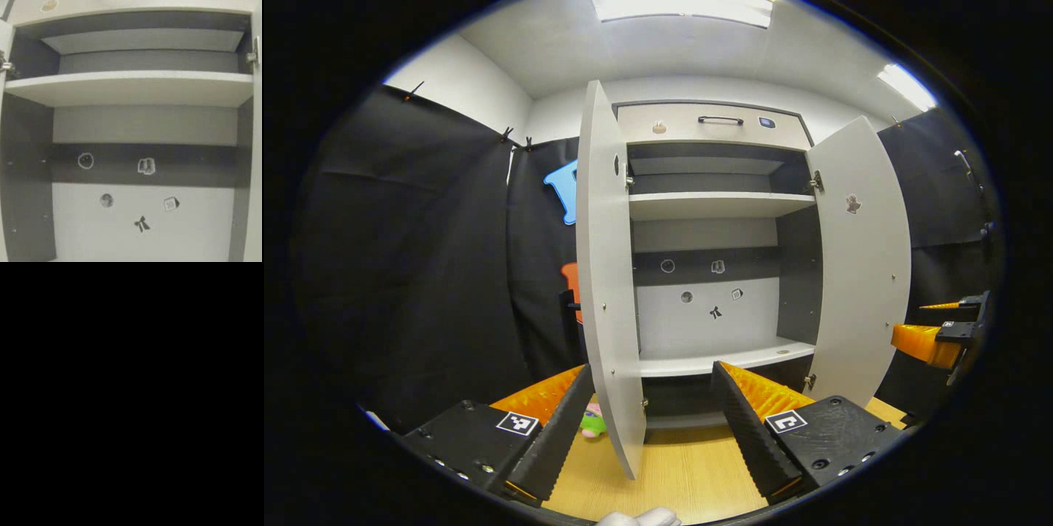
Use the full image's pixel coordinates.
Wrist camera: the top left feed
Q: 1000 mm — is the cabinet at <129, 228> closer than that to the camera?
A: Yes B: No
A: A
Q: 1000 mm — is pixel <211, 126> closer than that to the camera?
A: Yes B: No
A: A
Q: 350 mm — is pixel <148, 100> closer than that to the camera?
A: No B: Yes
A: A
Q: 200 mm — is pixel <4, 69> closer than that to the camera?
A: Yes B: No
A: B
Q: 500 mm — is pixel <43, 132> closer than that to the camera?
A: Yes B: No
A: B
